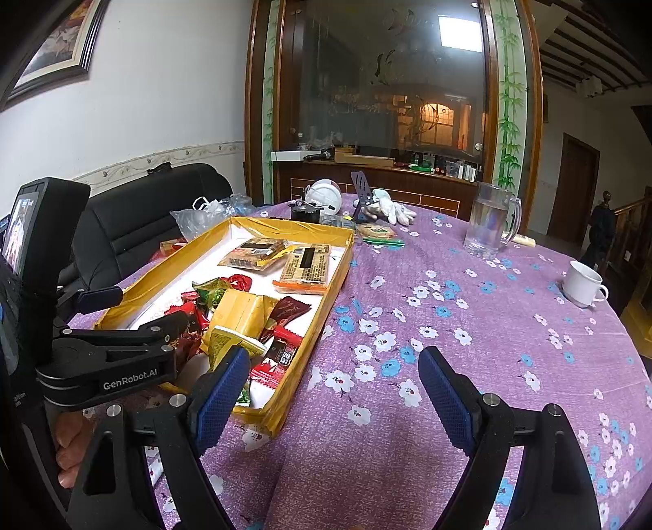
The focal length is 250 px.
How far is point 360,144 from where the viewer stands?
1356 mm

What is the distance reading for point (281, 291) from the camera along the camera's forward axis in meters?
0.301

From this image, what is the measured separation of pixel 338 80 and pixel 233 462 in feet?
5.632

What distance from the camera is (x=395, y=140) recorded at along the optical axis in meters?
1.252

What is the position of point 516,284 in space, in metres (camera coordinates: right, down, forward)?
(0.328, 0.008, 0.359)

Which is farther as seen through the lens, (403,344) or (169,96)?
(169,96)

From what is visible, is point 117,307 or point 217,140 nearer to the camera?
point 117,307

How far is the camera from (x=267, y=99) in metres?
1.352

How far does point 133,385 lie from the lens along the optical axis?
0.089 meters

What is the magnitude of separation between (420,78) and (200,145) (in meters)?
1.425

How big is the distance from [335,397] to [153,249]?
1145mm

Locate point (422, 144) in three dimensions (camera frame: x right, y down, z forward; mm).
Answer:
(502, -760, 1192)

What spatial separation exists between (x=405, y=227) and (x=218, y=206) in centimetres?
94.0

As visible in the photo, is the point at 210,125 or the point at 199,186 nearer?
the point at 199,186

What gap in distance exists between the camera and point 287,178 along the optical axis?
4.740 feet

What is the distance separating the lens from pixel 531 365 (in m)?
0.203

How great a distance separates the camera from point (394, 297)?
308mm

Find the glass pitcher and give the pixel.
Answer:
(489, 220)

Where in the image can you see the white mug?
(583, 283)
